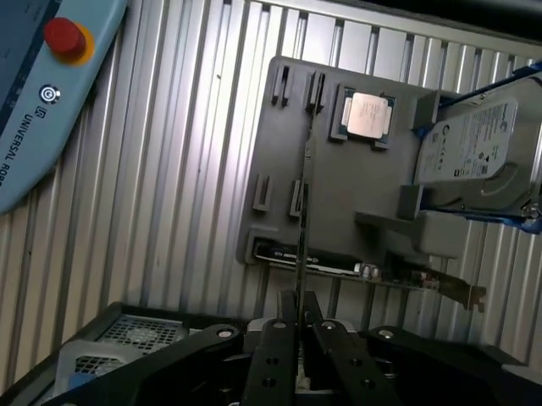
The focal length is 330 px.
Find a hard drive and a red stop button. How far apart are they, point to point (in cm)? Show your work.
Hard drive: pixel (480, 152), depth ≈ 26.0 cm
Red stop button: pixel (64, 38), depth ≈ 27.3 cm
Offset across the image ≈ 35.0 cm
Depth offset = 27.3 - 26.0 = 1.3 cm
Straight-line distance = √(offset across the image² + depth offset²) = √(35.0² + 1.3²) = 35.0 cm
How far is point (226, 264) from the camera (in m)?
0.351
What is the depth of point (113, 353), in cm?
21.1
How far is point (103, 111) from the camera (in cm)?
33.3
